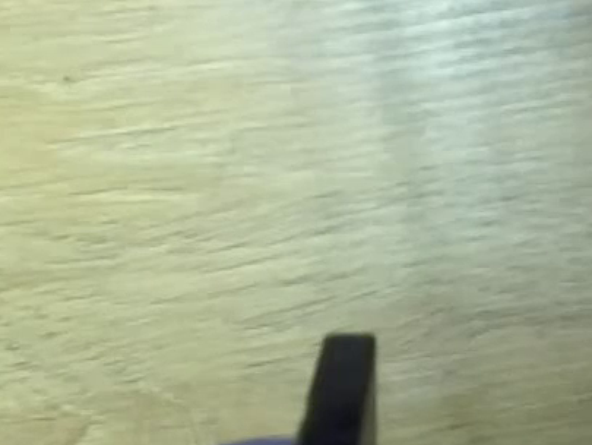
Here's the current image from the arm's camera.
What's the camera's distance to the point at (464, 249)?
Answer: 28.1 cm
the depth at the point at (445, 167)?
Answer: 28.1 cm
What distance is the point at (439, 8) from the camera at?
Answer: 27.9 cm
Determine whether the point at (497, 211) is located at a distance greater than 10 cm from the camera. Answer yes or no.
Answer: Yes
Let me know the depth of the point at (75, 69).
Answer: 29.9 cm
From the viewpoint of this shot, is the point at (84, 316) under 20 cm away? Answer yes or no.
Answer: No
